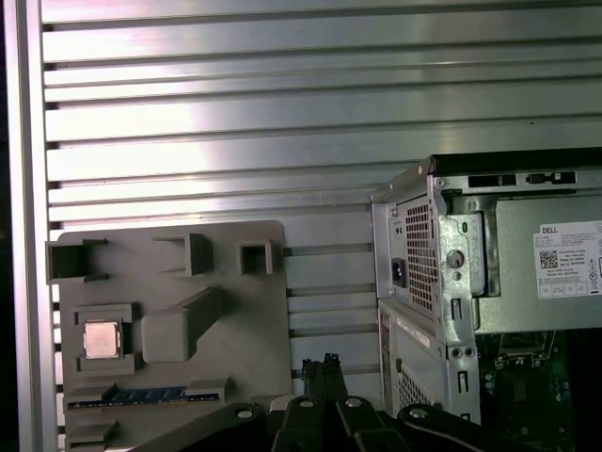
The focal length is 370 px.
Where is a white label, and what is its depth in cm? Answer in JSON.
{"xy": [566, 261], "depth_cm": 21.2}
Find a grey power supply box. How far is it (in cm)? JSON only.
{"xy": [528, 306], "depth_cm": 21.1}
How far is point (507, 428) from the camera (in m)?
0.349
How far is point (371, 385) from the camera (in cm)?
36.4
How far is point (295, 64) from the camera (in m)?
0.375
